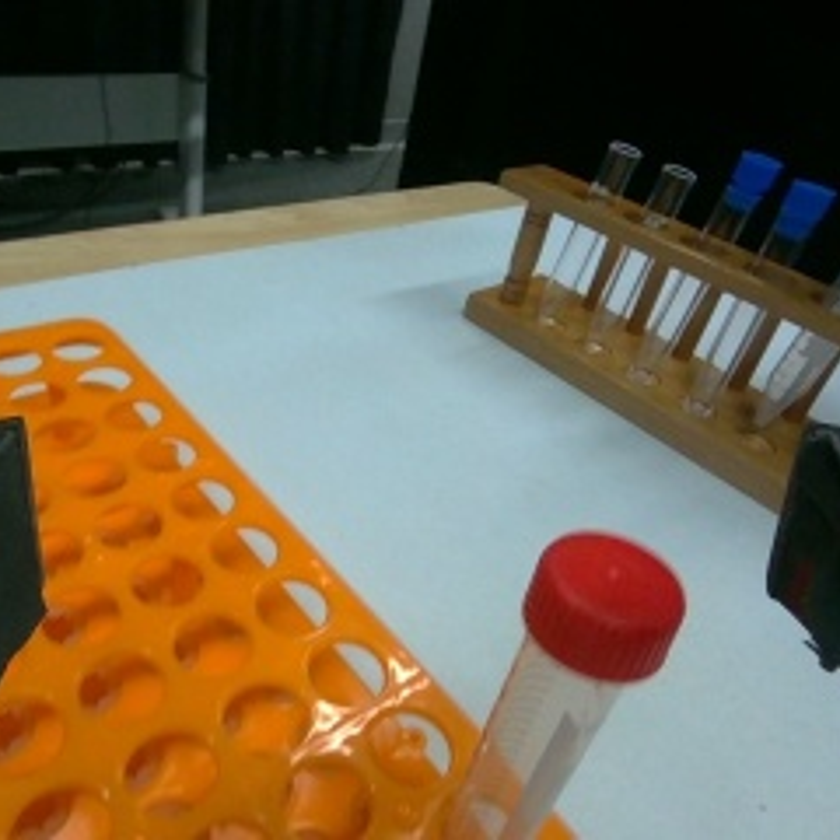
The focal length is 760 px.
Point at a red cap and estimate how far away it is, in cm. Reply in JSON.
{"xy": [603, 603], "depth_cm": 10.3}
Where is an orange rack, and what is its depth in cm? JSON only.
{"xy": [215, 708], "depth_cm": 16.2}
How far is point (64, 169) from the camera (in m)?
2.151
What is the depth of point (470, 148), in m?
1.466
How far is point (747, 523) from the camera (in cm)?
31.9
